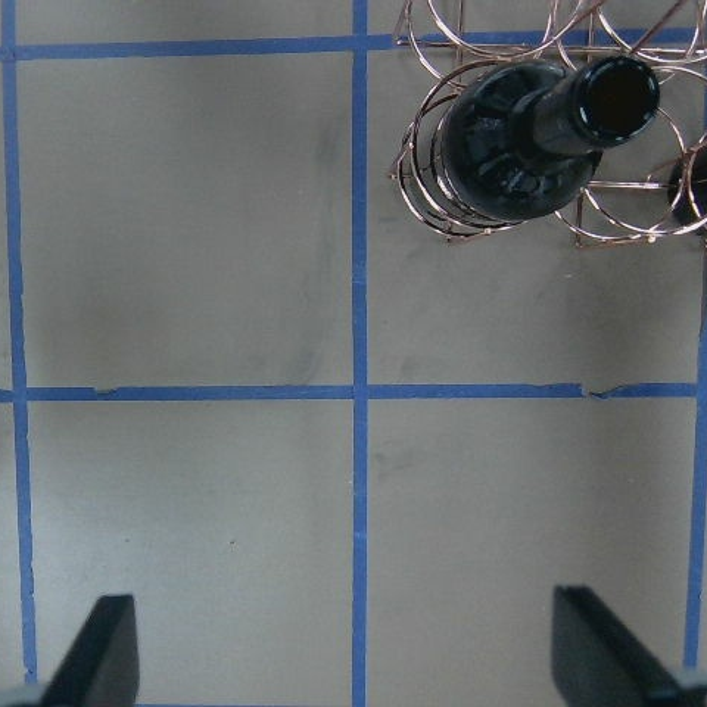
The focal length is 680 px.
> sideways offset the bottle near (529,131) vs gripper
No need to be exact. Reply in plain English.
To line the gripper up with the bottle near (529,131), it needs to move 8 centimetres to the right.
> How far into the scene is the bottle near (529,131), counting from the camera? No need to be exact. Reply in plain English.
The depth at the bottle near (529,131) is 27 centimetres.
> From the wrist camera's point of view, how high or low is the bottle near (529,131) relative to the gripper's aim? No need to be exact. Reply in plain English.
To bring the jaws onto the bottle near (529,131) vertically in the wrist view, the gripper should travel 14 centimetres up.
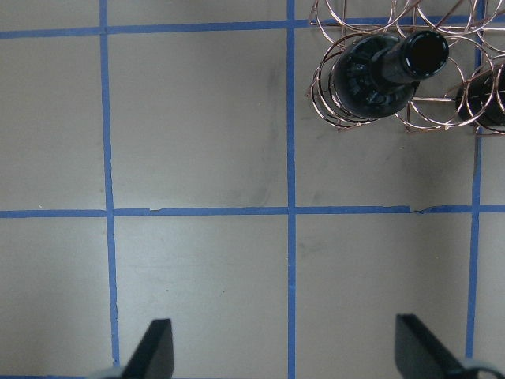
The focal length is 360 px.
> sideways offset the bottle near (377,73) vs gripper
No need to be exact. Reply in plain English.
To line the gripper up with the bottle near (377,73), it needs to move 8 centimetres to the right.
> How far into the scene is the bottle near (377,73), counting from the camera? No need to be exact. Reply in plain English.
The depth at the bottle near (377,73) is 27 centimetres.
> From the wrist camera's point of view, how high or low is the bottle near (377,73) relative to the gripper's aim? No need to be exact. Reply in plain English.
To bring the jaws onto the bottle near (377,73) vertically in the wrist view, the gripper should travel 13 centimetres up.
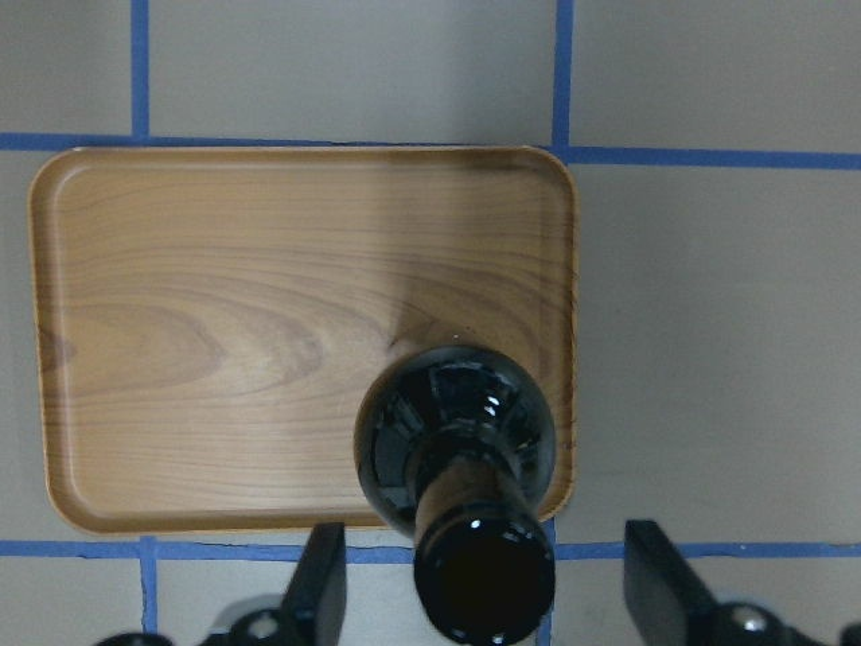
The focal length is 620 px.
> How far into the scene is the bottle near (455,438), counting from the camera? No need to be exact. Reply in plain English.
The depth at the bottle is 19 centimetres.
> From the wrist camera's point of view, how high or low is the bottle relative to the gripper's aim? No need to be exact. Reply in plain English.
To bring the jaws onto the bottle vertically in the wrist view, the gripper should travel 2 centimetres up.
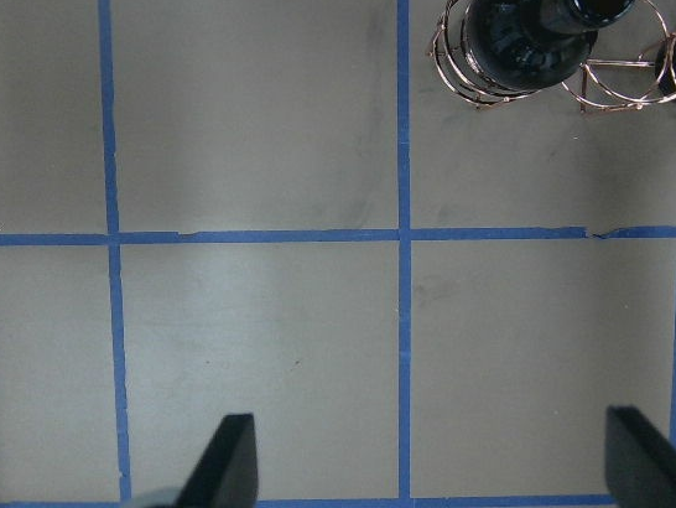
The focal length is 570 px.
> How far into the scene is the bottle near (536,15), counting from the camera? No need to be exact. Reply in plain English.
The depth at the bottle near (536,15) is 27 centimetres.
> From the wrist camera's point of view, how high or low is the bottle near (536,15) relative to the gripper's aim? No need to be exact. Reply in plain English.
To bring the jaws onto the bottle near (536,15) vertically in the wrist view, the gripper should travel 14 centimetres up.
